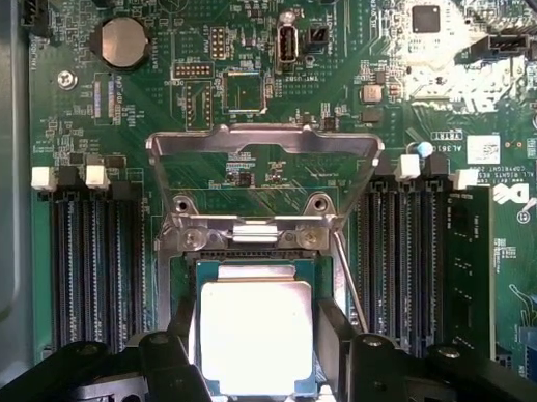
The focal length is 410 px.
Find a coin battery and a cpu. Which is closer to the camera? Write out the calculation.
Coin battery: at (122, 40), depth ≈ 16.4 cm
Cpu: at (254, 326), depth ≈ 13.9 cm
Compare the depths: 13.9 < 16.4
Closer to the camera: cpu
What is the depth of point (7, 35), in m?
0.159
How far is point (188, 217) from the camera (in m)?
0.166
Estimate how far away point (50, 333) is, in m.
0.170
